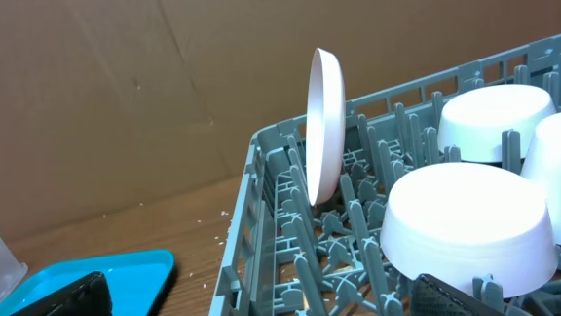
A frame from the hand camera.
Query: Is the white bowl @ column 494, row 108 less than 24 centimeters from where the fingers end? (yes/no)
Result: no
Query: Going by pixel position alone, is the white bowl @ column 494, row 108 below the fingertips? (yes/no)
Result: no
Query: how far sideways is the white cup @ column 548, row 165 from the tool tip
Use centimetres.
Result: right by 21.0 centimeters
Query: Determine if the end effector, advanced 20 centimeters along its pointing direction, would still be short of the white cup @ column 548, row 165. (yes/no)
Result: no
